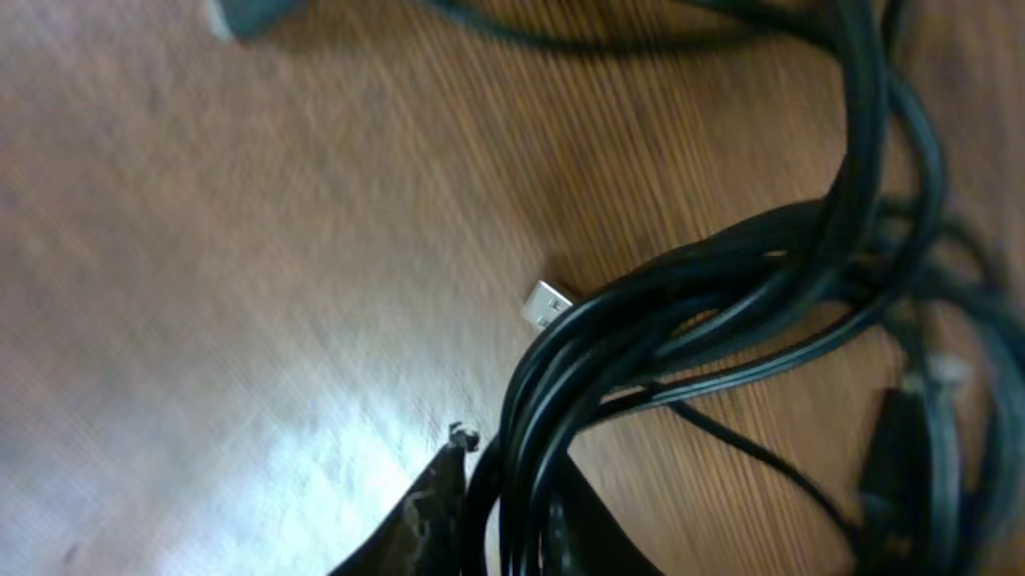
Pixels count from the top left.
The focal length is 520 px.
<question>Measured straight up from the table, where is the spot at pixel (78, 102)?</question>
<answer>Around 0 millimeters.</answer>
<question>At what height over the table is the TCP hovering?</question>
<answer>Around 55 millimeters.</answer>
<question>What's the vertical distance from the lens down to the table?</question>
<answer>Around 131 millimeters.</answer>
